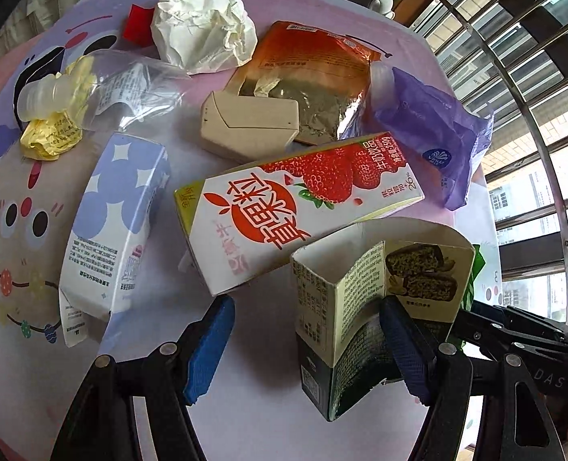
### how about the beige box seen at x=251, y=126, is it farther than 20cm from the camera
Return a boolean.
false

### Could you estimate how far point x=359, y=183 is from the camera?
The image puts point x=359, y=183 at a depth of 10.0cm.

### What's the spatial distance between the orange foil pouch seen at x=316, y=70 and the blue-dotted carton seen at x=114, y=235?
The straight-line distance between the orange foil pouch seen at x=316, y=70 and the blue-dotted carton seen at x=114, y=235 is 14.6cm.

### Looking at this photo, what's the depth of the purple plastic bag seen at x=433, y=130?
The purple plastic bag seen at x=433, y=130 sits 13.4cm from the camera.

### I want to know how far the blue-dotted carton seen at x=114, y=235 is from the camera.
Relative to the camera, the blue-dotted carton seen at x=114, y=235 sits at a depth of 8.1cm.

### Tell me the distance from the viewpoint to the strawberry milk carton seen at x=296, y=207.
The distance from the camera to the strawberry milk carton seen at x=296, y=207 is 9.1cm.

### Depth-wise, point x=277, y=107 or point x=225, y=319: which comes first?
From the camera's viewpoint, the closer of point x=277, y=107 and point x=225, y=319 is point x=225, y=319.

